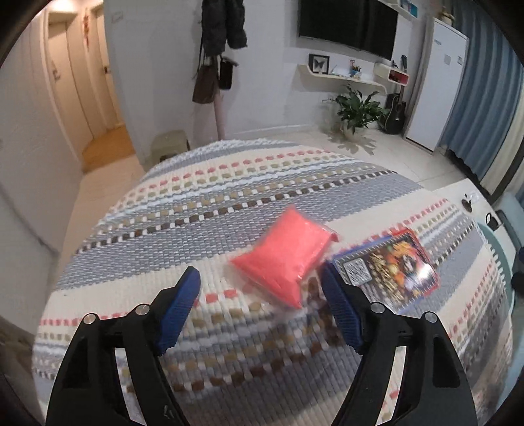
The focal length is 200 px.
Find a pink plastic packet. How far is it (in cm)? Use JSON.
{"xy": [286, 257], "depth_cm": 12.1}
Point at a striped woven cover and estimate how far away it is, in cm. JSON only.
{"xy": [209, 203], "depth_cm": 17.5}
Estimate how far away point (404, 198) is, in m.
0.19
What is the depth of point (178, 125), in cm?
132.8
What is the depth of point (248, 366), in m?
0.10
